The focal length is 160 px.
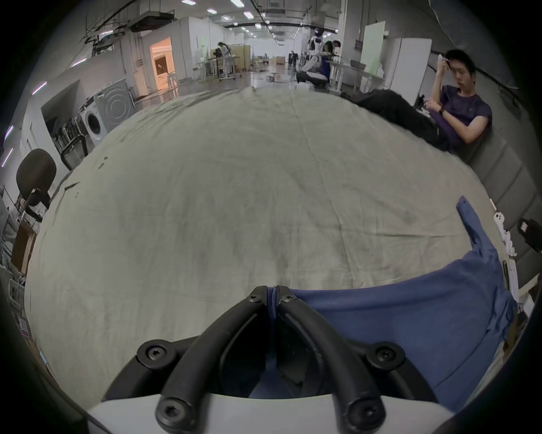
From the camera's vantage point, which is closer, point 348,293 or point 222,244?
point 348,293

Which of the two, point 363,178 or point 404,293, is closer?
point 404,293

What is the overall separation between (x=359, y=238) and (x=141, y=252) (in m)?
0.244

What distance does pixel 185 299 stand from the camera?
0.118 m

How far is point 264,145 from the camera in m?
0.256

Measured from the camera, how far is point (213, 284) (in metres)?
0.128

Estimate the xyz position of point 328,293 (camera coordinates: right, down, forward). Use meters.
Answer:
(0.048, 0.064, 0.121)

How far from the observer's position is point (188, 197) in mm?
185

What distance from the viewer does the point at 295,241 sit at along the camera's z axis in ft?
0.509

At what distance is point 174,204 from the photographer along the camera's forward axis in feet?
0.588

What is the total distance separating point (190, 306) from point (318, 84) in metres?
4.168

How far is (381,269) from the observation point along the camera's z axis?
0.138 metres

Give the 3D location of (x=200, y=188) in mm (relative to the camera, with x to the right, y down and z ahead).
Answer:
(-92, -39, 195)

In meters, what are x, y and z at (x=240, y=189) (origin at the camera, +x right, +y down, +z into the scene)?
(-0.038, -0.035, 0.194)

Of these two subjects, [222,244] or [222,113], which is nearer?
[222,244]

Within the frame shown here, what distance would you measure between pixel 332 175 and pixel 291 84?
3966mm

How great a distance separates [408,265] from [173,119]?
62.3 centimetres

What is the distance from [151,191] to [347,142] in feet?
1.194

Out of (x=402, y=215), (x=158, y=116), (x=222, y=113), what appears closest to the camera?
(x=402, y=215)

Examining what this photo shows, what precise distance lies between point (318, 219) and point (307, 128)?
9.48 inches

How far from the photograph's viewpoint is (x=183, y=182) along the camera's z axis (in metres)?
0.201

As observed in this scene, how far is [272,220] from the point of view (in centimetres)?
16.9

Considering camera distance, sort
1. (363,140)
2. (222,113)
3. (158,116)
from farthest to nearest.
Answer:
(158,116) → (222,113) → (363,140)
